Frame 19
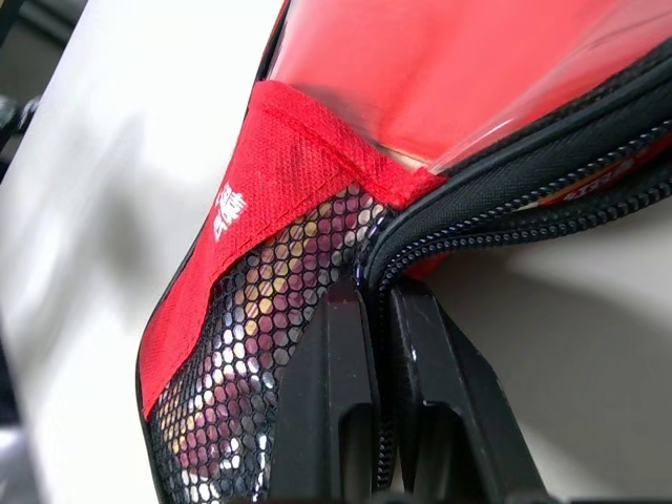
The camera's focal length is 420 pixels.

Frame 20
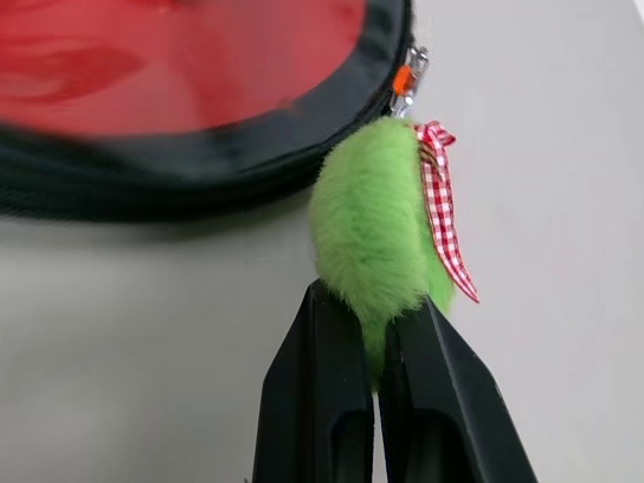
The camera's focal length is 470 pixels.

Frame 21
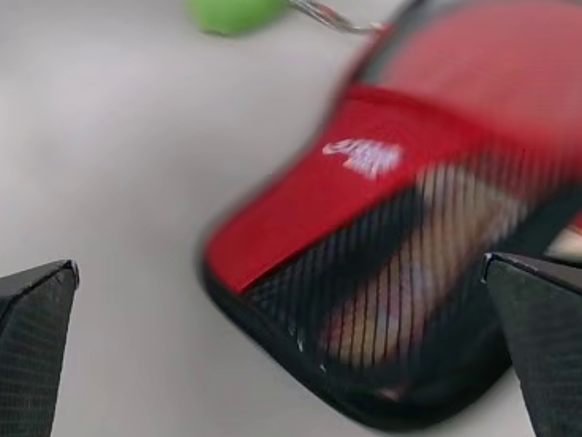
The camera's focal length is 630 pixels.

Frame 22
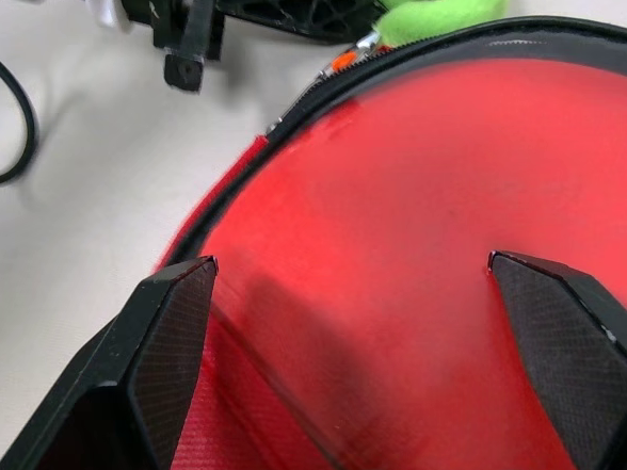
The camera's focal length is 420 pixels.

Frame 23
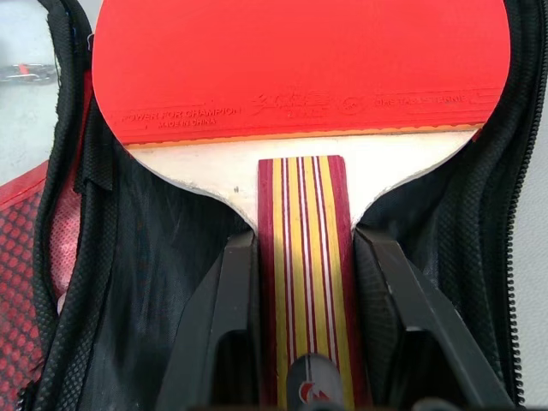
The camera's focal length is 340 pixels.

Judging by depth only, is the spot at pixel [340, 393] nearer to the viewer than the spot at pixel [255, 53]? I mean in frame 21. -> yes
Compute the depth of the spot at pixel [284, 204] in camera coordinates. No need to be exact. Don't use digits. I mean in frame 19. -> ten centimetres
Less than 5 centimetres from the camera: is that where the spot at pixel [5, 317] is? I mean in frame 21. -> no
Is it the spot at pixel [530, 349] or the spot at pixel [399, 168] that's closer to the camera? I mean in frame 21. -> the spot at pixel [530, 349]
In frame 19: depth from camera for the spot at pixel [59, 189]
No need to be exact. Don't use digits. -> thirty-six centimetres
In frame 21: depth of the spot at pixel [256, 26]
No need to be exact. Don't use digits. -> thirty-five centimetres
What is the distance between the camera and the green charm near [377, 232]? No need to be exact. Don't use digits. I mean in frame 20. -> eight centimetres
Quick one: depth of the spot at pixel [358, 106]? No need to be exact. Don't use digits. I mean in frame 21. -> thirty centimetres
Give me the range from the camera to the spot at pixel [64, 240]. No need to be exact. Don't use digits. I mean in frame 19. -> thirty-one centimetres
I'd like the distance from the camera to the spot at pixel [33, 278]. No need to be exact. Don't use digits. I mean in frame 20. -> eleven centimetres
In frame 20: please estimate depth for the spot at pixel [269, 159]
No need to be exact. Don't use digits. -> thirteen centimetres
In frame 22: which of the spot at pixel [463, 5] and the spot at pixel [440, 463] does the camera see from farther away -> the spot at pixel [463, 5]
